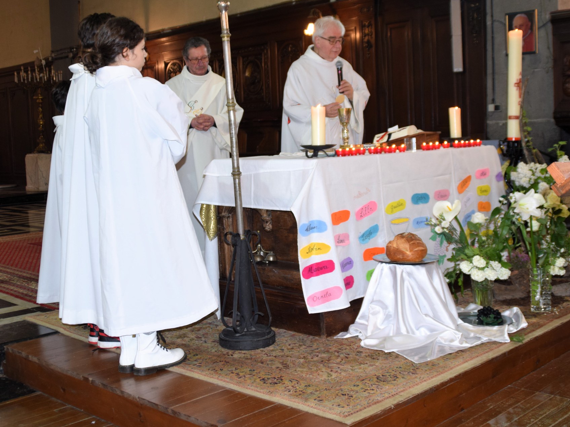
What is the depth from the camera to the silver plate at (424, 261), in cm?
308.2
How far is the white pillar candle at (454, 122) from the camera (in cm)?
407.4
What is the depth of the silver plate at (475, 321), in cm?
315.8
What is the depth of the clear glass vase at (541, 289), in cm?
343.6
